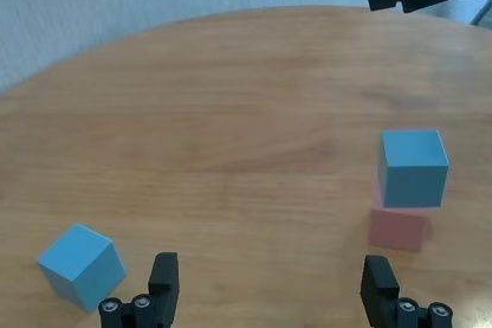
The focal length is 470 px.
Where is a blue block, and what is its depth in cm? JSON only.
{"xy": [83, 267], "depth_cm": 24.0}
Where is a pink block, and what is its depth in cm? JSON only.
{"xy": [393, 229], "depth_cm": 25.5}
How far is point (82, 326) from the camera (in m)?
0.247
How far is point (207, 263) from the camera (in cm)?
27.1
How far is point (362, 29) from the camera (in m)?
0.491
